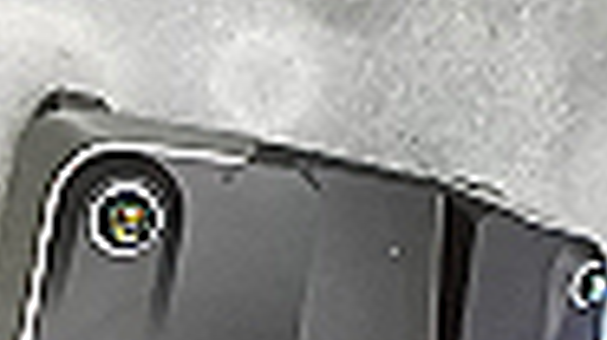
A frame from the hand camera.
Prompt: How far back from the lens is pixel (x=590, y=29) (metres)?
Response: 1.079 meters

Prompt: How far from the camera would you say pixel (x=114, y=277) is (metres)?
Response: 0.440 meters

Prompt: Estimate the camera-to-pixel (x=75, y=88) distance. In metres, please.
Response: 0.688 meters

